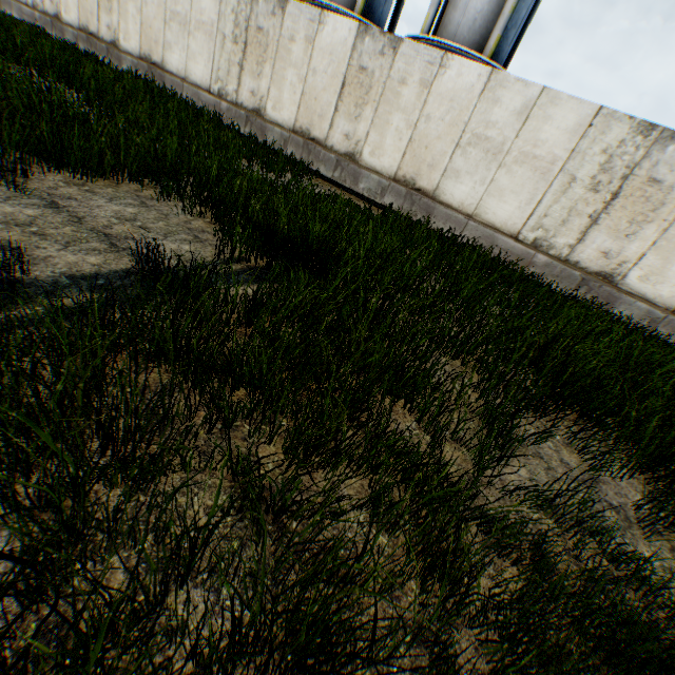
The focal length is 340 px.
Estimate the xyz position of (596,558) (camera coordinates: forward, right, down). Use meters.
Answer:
(2.32, 1.78, 1.52)

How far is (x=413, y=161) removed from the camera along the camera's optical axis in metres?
9.10

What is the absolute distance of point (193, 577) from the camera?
1463mm

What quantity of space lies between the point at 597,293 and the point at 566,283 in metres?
0.68

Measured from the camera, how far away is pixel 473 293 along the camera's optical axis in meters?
5.13

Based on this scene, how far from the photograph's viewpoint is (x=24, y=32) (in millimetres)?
11938

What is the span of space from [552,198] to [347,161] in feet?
18.0

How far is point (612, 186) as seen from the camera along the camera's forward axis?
24.1ft

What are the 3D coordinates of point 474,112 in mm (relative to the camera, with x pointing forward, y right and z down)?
(8102, 3279, -5405)

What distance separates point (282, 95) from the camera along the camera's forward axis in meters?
10.3

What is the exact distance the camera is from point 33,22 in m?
14.6

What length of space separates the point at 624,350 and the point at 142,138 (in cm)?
830

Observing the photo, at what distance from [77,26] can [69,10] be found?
2.17 feet

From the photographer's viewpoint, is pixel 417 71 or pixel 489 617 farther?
pixel 417 71

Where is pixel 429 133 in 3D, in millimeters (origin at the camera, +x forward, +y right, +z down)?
(8703, 2380, -5263)

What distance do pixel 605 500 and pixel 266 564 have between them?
9.57 feet

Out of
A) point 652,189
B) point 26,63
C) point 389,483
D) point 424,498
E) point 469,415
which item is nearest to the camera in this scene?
point 389,483

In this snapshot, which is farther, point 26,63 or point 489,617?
point 26,63

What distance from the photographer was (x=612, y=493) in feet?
9.76

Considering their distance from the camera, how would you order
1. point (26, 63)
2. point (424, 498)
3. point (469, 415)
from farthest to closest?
point (26, 63) > point (469, 415) > point (424, 498)

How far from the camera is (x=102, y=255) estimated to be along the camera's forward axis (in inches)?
124

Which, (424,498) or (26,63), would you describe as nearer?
(424,498)

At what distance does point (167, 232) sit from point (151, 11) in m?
13.2
